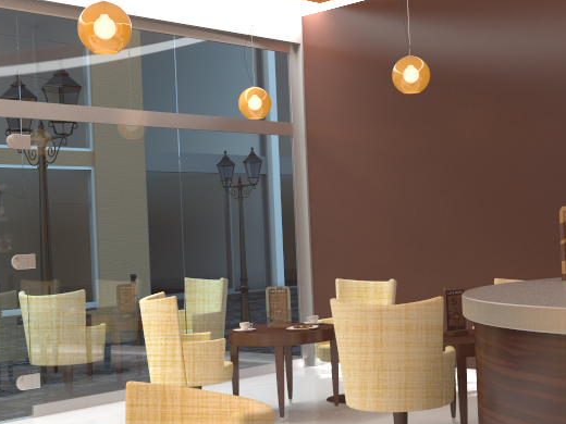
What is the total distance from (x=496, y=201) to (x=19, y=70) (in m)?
4.29

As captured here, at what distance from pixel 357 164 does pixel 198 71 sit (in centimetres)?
187

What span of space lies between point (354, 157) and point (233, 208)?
4.45 feet

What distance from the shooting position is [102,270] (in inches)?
343

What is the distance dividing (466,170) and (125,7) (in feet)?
11.4

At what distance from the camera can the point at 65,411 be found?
8373mm

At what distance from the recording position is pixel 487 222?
874 centimetres

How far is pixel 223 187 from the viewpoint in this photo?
31.9 feet

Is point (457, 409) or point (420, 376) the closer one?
point (420, 376)

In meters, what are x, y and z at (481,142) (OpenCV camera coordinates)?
(1.83, -0.64, 8.78)

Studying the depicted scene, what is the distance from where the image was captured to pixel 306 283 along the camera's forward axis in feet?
34.3

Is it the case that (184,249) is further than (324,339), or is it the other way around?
(184,249)

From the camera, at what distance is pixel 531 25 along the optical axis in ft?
27.2

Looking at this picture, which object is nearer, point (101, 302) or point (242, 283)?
point (101, 302)

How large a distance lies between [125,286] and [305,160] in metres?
2.61

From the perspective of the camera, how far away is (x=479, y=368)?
4351 mm

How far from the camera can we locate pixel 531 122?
833 centimetres

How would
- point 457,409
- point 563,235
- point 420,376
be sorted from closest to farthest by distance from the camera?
point 563,235 < point 420,376 < point 457,409

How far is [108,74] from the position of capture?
29.1ft

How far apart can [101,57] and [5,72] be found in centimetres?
96

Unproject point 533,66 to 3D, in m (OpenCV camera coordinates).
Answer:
(2.19, -1.27, 8.30)

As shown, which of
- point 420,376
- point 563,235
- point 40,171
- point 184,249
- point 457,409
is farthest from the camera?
point 184,249

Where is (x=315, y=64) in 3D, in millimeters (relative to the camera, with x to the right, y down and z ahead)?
(348, -1581, 10374)
